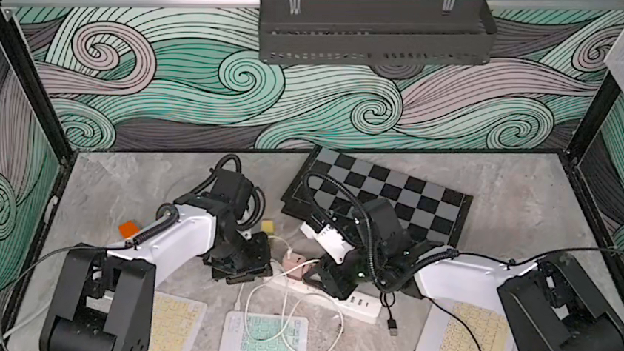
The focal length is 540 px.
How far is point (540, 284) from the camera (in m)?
0.582
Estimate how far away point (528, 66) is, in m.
1.119
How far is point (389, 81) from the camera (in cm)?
115.4
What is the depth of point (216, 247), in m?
0.742
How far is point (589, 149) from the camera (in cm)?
124.0
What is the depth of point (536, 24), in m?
1.036
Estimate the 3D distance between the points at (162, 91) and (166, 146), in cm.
15.5
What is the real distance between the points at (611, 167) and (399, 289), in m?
0.690
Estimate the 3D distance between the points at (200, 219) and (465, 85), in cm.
71.7
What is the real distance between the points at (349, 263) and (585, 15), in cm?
66.6
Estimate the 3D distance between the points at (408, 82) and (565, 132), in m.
0.411
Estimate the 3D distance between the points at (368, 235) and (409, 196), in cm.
34.3
